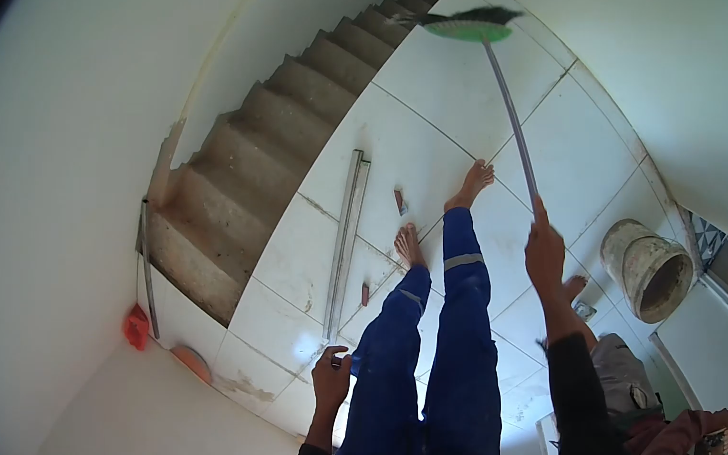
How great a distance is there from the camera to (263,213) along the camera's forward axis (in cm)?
165.2

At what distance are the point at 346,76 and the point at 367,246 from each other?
1357 mm

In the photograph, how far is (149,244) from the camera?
4.905ft

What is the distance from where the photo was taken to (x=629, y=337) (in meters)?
1.088

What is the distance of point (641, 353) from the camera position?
1128 mm

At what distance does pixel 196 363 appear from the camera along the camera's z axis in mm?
1886

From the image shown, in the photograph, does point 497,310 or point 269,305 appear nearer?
point 497,310

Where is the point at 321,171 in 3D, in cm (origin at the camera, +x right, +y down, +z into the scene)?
(-16.3, -21.1, 109.2)

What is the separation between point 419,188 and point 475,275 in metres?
0.438

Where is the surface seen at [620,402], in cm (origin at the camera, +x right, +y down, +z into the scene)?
(62.6, 42.7, 41.3)

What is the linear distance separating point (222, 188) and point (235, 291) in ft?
2.014

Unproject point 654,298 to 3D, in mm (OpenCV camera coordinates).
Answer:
(1129, 254, 691)

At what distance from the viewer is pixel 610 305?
1042 millimetres

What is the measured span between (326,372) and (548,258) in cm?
46.2

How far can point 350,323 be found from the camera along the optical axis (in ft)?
4.428

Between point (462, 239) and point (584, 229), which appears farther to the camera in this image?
point (584, 229)

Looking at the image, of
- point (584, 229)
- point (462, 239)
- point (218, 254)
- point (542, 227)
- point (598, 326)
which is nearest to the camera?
point (542, 227)

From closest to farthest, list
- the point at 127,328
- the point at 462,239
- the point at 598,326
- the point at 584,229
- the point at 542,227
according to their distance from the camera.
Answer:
the point at 542,227 < the point at 462,239 < the point at 584,229 < the point at 598,326 < the point at 127,328

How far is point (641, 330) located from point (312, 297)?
1910 millimetres

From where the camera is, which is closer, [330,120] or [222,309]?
[222,309]

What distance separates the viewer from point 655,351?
1093 millimetres

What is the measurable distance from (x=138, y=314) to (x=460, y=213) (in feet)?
8.048

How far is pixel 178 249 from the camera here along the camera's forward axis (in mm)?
1512
